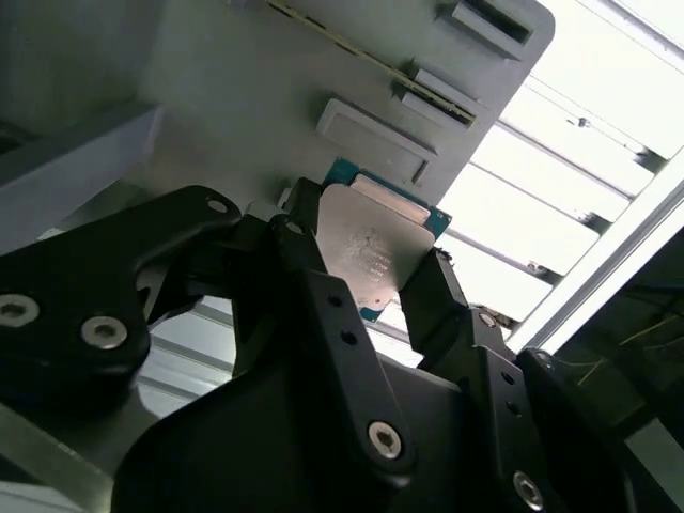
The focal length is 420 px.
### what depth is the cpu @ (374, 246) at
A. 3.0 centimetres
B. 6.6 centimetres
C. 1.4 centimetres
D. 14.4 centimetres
D. 14.4 centimetres

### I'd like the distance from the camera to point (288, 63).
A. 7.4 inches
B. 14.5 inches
A. 7.4 inches

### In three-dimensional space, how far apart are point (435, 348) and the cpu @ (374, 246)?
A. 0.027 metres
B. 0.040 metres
B. 0.040 metres

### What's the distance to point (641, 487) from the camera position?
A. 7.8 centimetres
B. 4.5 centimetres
A. 7.8 centimetres

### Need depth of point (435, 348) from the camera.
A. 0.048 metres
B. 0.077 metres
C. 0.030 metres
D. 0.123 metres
D. 0.123 metres

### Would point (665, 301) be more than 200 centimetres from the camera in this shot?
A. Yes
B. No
B. No

